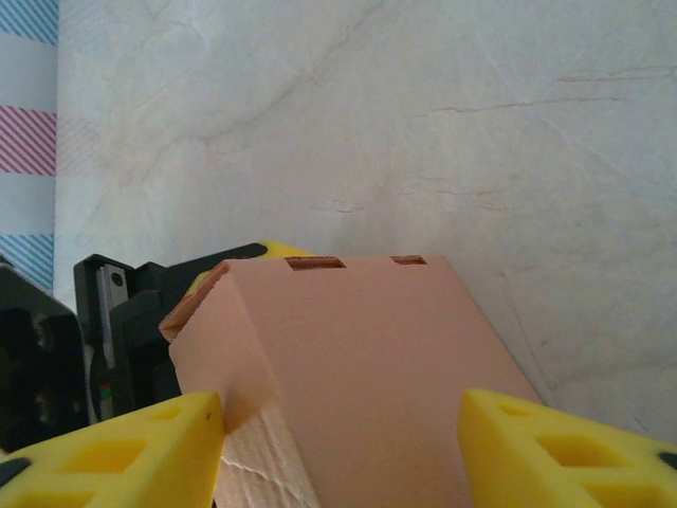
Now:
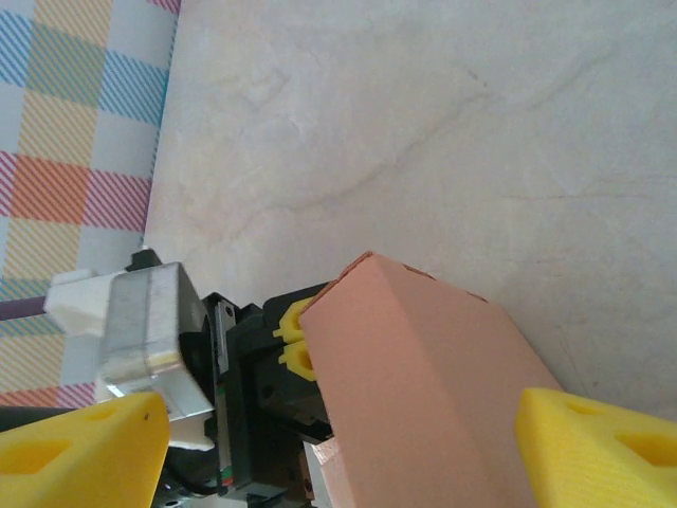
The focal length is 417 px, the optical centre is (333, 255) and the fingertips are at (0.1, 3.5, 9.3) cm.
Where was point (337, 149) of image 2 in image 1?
[247, 61]
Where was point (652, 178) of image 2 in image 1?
[627, 72]
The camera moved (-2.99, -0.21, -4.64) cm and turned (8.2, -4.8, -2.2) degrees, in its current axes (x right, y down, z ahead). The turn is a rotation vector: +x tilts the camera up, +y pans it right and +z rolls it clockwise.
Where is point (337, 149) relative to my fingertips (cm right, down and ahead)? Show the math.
Match in image 1: (247, 61)
Lens distortion: small
With the camera's turn undone = (247, 61) rotated by (-8.2, 4.8, 2.2) degrees = (292, 129)
Parallax in x = 292 - 337 = -45 px
Pixels from centre = 292 - 333 = -41 px
Depth = (focal length * move right - pixels from centre * move ahead) / parallax = (417 * (-2.99) - (-41) * (-4.64)) / (-45) = (-1246.83 - 190.24) / (-45) = -1437.07 / (-45) = 31.9 cm
Right of the camera = (x - centre x) * depth / focal length = (337 - 333) * 31.9 / 417 = 0.3 cm
Down from the camera = (y - centre y) * depth / focal length = (149 - 255) * 31.9 / 417 = -8.1 cm
From the fingertips = (right, down, depth) - fingertips = (0.3, -8.1, 31.9) - (0.1, 3.5, 9.3) = (0.2, -11.6, 22.6) cm
Between the fingers? no
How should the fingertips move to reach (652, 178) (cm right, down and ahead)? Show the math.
Match in image 1: (627, 72)
Lens distortion: small
With the camera's turn undone = (627, 72) rotated by (-8.2, 4.8, 2.2) degrees = (672, 142)
Parallax in y = 142 - 178 = -36 px
Pixels from centre = 142 - 255 = -113 px
Depth = (focal length * move down - pixels from centre * move ahead) / parallax = (417 * (-0.21) - (-113) * (-4.64)) / (-36) = (-87.57 - 524.32) / (-36) = -611.89 / (-36) = 17.0 cm
Right of the camera ~ 13.2 cm
Down from the camera ~ -3.2 cm
From the fingertips = (right, down, depth) - fingertips = (13.2, -3.2, 17.0) - (0.1, 3.5, 9.3) = (13.1, -6.7, 7.7) cm
Between the fingers? no
